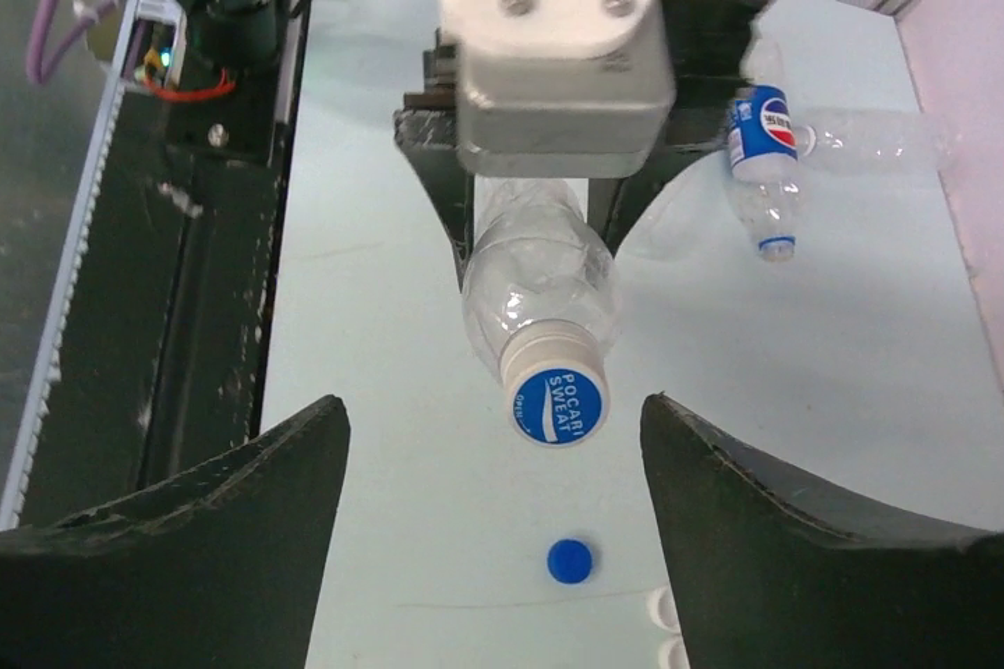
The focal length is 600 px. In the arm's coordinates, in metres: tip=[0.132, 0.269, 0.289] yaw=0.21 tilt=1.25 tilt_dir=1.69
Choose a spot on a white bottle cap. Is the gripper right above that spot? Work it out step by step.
White bottle cap: at (552, 363)
Going straight down, the gripper lands at: (377, 502)
Gap right in the image: about 0.021 m
Gap up in the image: about 0.016 m
Image right, in the arm's axes = (cos(yaw), sin(yaw)) = (cos(0.21), sin(0.21)) = (0.978, 0.208)
Image up, in the arm's axes = (-sin(yaw), cos(yaw)) = (-0.208, 0.978)
Move = gap right * image right + gap up * image up = 0.021 * (0.978, 0.208) + 0.016 * (-0.208, 0.978) = (0.017, 0.020) m
New position = tip + move = (0.132, 0.269) + (0.017, 0.020) = (0.149, 0.289) m
Length of the move = sqrt(0.017^2 + 0.020^2) = 0.026 m
Lined up (within 0.02 m)? 0.026 >= 0.02, so no
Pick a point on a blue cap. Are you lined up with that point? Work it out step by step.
Blue cap: at (569, 556)
Going straight down, the gripper lands at: (377, 502)
Gap right in the image: about 0.135 m
Gap up in the image: about -0.035 m
Image right, in the arm's axes = (cos(yaw), sin(yaw)) = (cos(0.21), sin(0.21)) = (0.978, 0.208)
Image up, in the arm's axes = (-sin(yaw), cos(yaw)) = (-0.208, 0.978)
Move = gap right * image right + gap up * image up = 0.135 * (0.978, 0.208) + (-0.035) * (-0.208, 0.978) = (0.139, -0.006) m
New position = tip + move = (0.132, 0.269) + (0.139, -0.006) = (0.271, 0.263) m
Length of the move = sqrt(0.139^2 + (-0.006)^2) = 0.139 m
Lined up (within 0.02 m)? 0.139 >= 0.02, so no
